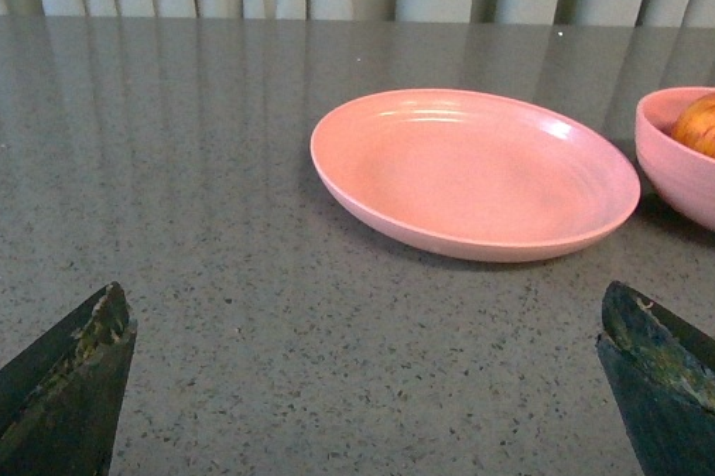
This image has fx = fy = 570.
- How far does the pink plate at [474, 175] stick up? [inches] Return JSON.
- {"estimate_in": 1.1}
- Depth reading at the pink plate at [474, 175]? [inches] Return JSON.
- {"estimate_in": 14.4}
